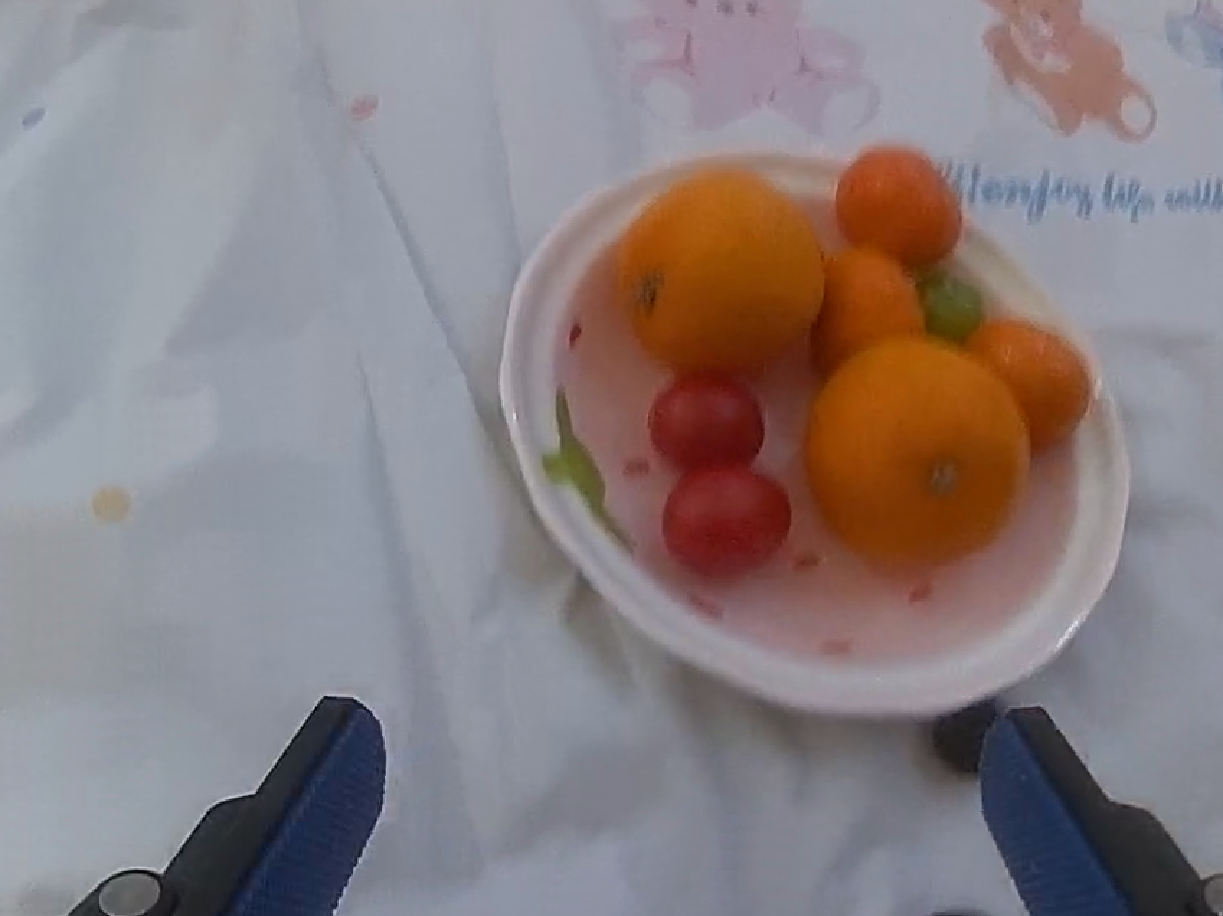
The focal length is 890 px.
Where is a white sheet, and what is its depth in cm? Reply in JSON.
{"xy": [238, 65], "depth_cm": 27.3}
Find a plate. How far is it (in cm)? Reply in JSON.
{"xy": [821, 631], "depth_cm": 23.8}
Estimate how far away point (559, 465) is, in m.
0.232
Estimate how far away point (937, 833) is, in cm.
22.1
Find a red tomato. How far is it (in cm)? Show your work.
Position in the image: (726, 520)
Edges: (661, 520), (791, 520)
Span in pixels = 791 − 661 = 130 px
Real span ≈ 3.5 cm
Distance from the camera = focal length × real span ÷ span in pixels = 890 × 3.5 ÷ 130 = 24.0 cm
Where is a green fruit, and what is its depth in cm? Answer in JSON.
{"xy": [950, 306], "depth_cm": 27.8}
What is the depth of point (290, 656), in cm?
19.4
